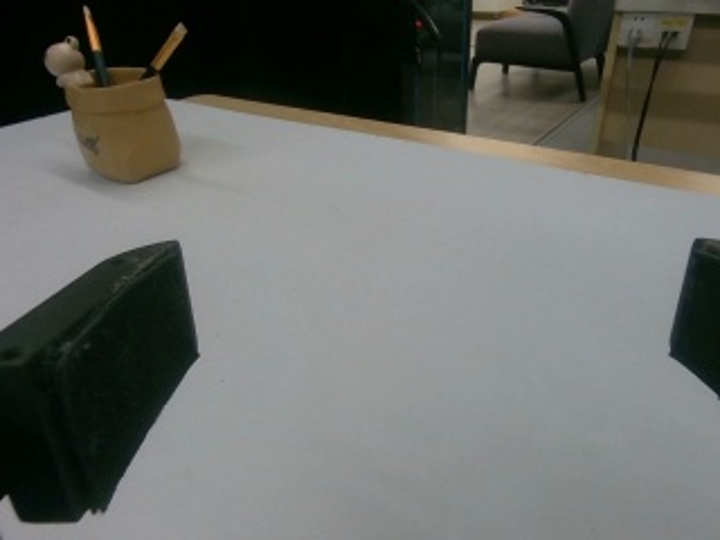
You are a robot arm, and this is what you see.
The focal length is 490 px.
[INFO] farther target (pixel (73, 154), the holder at pixel (127, 124)): Pixel (73, 154)
[INFO] depth of pixel (289, 250): 12.2 inches
[INFO] pixel (343, 374) camera range: 8.5 inches
[INFO] closer to viewer pixel (14, 257) vs pixel (115, 455): Pixel (115, 455)
[INFO] estimated 3D distance, the holder at pixel (127, 124) to pixel (343, 374): 11.7 inches
[INFO] pixel (466, 417) z distance from camera: 7.5 inches
